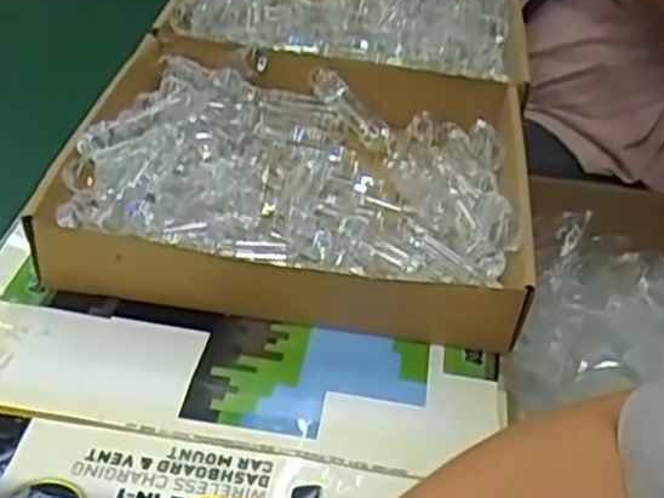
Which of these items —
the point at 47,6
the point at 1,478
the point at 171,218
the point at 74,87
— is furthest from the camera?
the point at 74,87

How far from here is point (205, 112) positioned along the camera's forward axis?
25.18 inches

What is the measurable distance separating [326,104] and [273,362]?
275 mm

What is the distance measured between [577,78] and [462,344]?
1.783 ft

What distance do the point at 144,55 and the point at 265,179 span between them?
0.186 m

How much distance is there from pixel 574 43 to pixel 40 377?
2.358ft

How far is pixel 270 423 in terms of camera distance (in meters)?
0.462

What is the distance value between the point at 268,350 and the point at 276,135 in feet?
0.718

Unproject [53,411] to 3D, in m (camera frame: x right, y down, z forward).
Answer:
(-0.152, 0.089, 0.459)

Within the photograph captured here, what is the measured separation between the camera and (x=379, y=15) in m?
0.869

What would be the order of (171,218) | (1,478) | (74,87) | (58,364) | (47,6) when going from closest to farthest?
(1,478)
(58,364)
(171,218)
(47,6)
(74,87)

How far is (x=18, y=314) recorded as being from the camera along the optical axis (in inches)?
20.28

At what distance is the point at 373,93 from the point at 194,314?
0.277 meters

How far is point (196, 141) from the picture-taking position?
2.006 ft

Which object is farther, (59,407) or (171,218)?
(171,218)

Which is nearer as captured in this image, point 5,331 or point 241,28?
point 5,331

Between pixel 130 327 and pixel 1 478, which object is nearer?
pixel 1 478

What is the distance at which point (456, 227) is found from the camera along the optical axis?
1.872ft

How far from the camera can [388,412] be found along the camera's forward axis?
0.479 meters

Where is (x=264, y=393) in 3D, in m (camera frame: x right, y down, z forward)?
(-0.038, 0.082, 0.476)

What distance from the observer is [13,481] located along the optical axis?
16.65 inches

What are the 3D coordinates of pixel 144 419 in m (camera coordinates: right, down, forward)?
(-0.102, 0.093, 0.460)

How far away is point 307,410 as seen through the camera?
47.2cm
